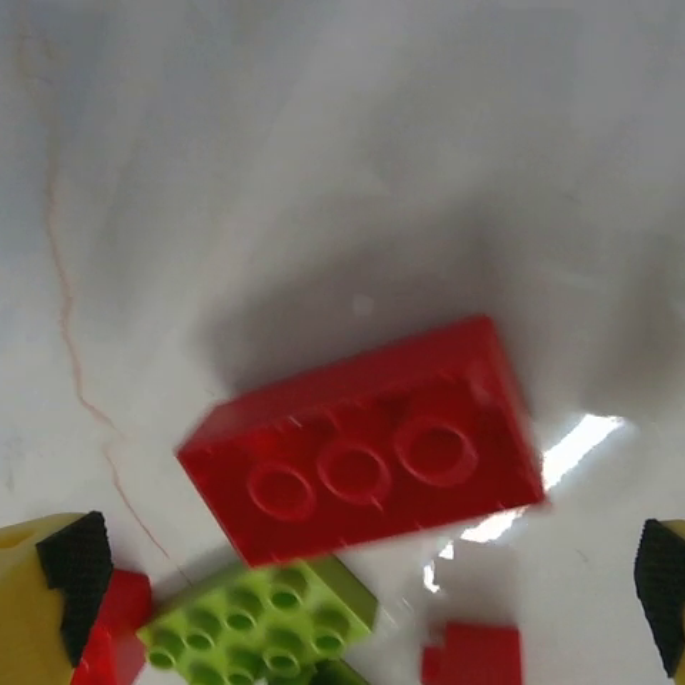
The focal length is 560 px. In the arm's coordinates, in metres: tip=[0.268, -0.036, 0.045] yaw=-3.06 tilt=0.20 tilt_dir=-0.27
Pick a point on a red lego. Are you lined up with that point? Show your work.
Red lego: at (398, 438)
Where the gripper would land: (384, 500)
Offset right in the picture ≈ 0.003 m
Offset up in the picture ≈ 0.015 m
Picture right, in the arm's axes = (cos(yaw), sin(yaw)) = (cos(-3.06), sin(-3.06)) = (-0.997, -0.082)
Picture up, in the arm's axes = (-sin(yaw), cos(yaw)) = (0.082, -0.997)
Move = offset right × picture right + offset up × picture up = 0.003 × (-0.997, -0.082) + 0.015 × (0.082, -0.997) = (-0.002, -0.015) m
New position = tip + move = (0.268, -0.036) + (-0.002, -0.015) = (0.266, -0.051) m
Distance to move = √((-0.002)² + (-0.015)²) = 0.015 m
Lined up (within 0.02 m)? 0.015 < 0.02, so yes
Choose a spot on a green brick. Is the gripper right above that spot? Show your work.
Green brick: at (269, 621)
Where the gripper would land: (384, 500)
Offset right in the picture ≈ -0.030 m
Offset up in the picture ≈ -0.053 m
Picture right, in the arm's axes = (cos(yaw), sin(yaw)) = (cos(-3.06), sin(-3.06)) = (-0.997, -0.082)
Picture up, in the arm's axes = (-sin(yaw), cos(yaw)) = (0.082, -0.997)
Move = offset right × picture right + offset up × picture up = -0.030 × (-0.997, -0.082) + (-0.053) × (0.082, -0.997) = (0.026, 0.055) m
New position = tip + move = (0.268, -0.036) + (0.026, 0.055) = (0.294, 0.019) m
Distance to move = √(0.026² + 0.055²) = 0.061 m
Lined up (within 0.02 m)? 0.061 ≥ 0.02, so no
